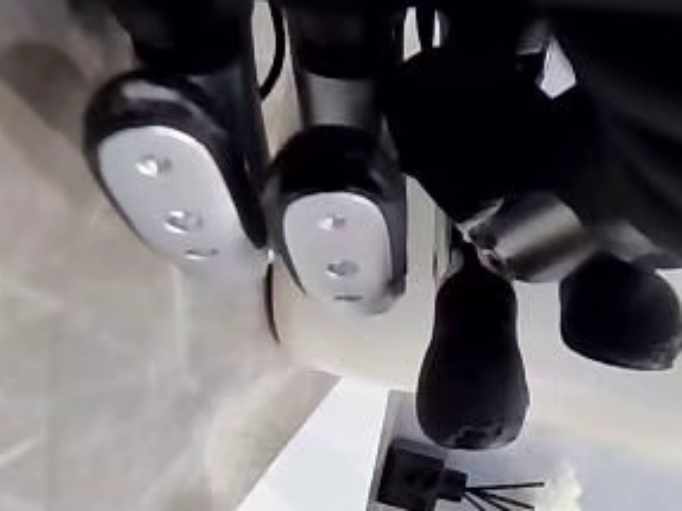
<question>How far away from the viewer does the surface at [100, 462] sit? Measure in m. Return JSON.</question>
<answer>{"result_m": 0.118}</answer>
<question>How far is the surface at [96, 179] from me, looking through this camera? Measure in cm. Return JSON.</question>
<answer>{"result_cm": 9.7}</answer>
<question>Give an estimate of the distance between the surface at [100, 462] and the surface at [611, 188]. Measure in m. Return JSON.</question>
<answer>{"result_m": 0.092}</answer>
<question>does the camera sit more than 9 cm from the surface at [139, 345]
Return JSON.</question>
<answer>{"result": true}</answer>
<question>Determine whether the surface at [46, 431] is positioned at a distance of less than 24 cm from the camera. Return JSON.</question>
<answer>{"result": true}</answer>
